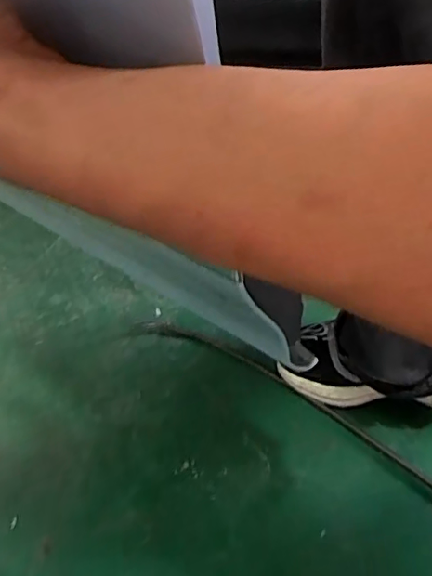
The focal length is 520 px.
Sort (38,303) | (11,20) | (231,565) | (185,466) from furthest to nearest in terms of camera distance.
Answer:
(38,303), (185,466), (231,565), (11,20)

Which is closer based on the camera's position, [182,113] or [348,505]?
[182,113]

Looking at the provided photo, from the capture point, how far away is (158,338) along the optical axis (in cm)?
79.7

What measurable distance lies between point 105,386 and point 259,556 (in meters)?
0.294

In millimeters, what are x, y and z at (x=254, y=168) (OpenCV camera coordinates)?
(11, -35, 150)

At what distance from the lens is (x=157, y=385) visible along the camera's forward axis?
747 mm

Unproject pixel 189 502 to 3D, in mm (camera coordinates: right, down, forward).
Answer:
(-26, 238, 640)

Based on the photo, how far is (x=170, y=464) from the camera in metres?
0.673

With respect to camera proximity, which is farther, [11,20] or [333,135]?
[11,20]

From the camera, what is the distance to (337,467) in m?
0.663

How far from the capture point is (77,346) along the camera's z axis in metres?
0.800

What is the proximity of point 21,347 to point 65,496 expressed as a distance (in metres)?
0.239

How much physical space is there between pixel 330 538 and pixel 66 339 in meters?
0.446

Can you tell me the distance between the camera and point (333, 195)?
0.142m

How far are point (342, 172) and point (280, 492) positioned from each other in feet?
1.846

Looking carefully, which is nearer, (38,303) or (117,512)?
(117,512)

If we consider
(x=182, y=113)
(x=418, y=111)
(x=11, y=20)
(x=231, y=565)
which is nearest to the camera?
(x=418, y=111)

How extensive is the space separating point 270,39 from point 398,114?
79.8cm

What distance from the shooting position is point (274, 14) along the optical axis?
804mm

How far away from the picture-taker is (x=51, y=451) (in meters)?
0.696

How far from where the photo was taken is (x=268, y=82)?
15.8 cm

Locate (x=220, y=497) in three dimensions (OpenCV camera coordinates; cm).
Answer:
(0.9, 23.4, 63.9)

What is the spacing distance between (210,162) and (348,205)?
43mm
